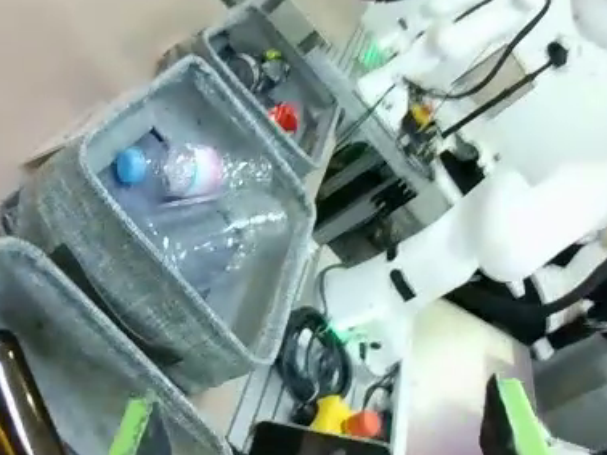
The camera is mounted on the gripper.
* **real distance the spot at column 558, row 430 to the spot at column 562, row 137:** 70.3 in.
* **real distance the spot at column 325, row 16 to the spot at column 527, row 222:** 53.5 in.
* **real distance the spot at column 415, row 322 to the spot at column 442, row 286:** 9.7 in.
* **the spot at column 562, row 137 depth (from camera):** 137.1 in.
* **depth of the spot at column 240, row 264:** 24.0 in.
